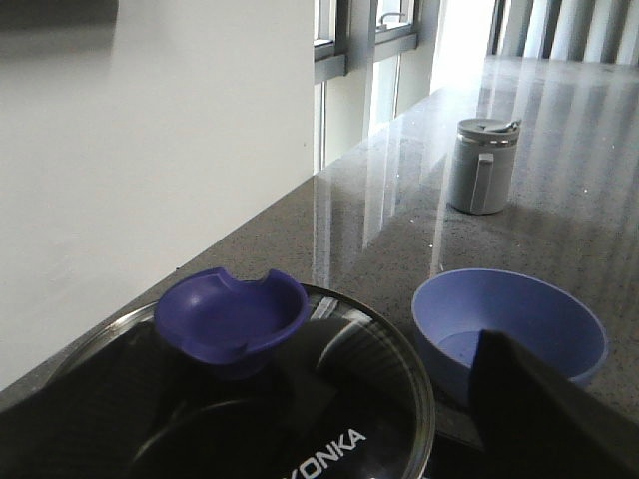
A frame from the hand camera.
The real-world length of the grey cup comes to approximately 5.5 inches.
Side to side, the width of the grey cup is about 3.2 inches.
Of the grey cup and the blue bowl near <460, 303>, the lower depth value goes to the blue bowl.
